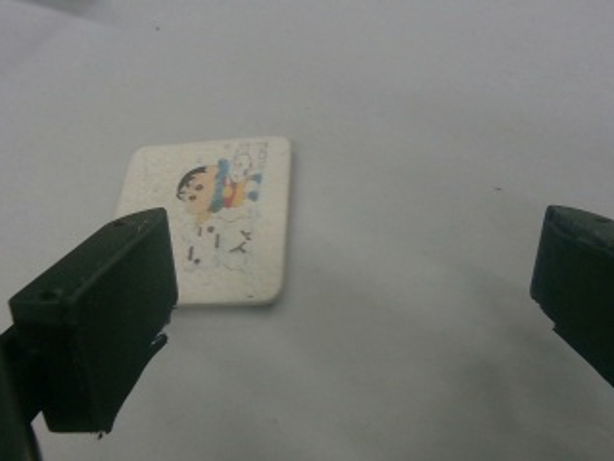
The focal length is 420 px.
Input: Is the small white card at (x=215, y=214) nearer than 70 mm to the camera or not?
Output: no
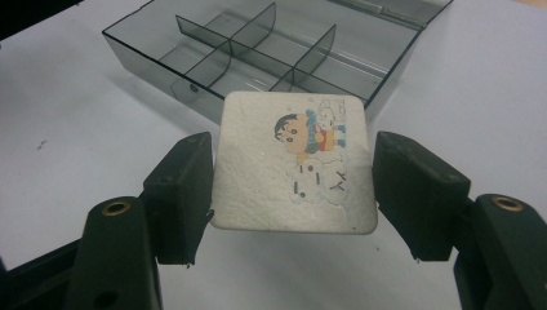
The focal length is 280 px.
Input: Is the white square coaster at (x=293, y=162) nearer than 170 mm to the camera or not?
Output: yes
